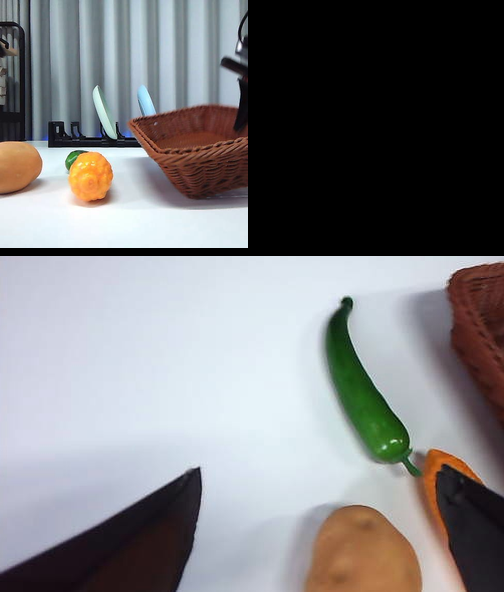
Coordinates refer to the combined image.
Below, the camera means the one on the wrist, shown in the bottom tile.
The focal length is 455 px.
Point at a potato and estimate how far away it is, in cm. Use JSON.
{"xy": [365, 571], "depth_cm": 23.9}
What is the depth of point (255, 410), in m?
0.344
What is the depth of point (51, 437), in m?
0.286
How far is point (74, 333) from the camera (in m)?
0.324
